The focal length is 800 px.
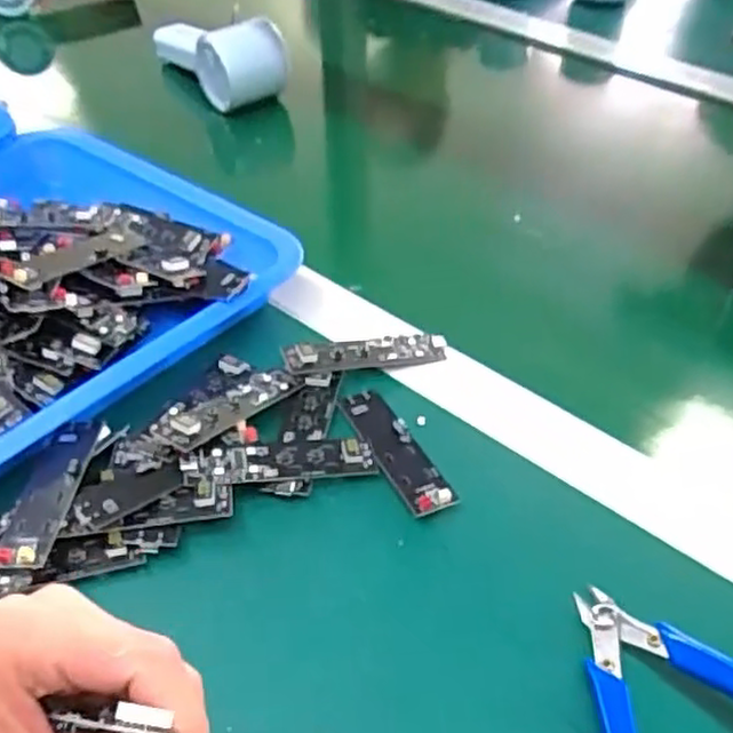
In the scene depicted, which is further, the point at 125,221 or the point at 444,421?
the point at 125,221

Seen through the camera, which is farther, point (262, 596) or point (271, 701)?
point (262, 596)

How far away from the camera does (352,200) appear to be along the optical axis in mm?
1389

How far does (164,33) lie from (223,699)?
0.65 meters

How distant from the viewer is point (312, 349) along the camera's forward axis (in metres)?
0.44

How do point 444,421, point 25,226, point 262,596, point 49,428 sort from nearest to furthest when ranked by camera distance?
point 262,596
point 49,428
point 444,421
point 25,226

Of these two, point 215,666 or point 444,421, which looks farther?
point 444,421

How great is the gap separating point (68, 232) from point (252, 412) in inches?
7.11

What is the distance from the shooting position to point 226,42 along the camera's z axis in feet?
2.35

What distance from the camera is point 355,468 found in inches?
15.14

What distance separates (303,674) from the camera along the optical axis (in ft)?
1.02

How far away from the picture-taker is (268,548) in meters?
0.35

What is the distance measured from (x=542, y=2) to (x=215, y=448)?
706 mm

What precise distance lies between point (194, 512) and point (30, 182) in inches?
13.55

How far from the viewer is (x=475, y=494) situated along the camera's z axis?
1.252 feet

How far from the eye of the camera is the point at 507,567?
1.136ft

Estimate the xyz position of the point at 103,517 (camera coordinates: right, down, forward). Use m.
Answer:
(-0.117, 0.069, 0.347)

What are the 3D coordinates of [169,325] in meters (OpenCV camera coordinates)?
(-0.104, -0.017, 0.431)

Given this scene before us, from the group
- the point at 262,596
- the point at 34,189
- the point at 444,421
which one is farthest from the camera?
the point at 34,189

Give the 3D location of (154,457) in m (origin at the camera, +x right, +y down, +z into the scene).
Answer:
(-0.100, 0.046, 0.375)

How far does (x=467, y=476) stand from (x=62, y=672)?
0.750 ft

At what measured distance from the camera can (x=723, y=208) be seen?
1.24 meters
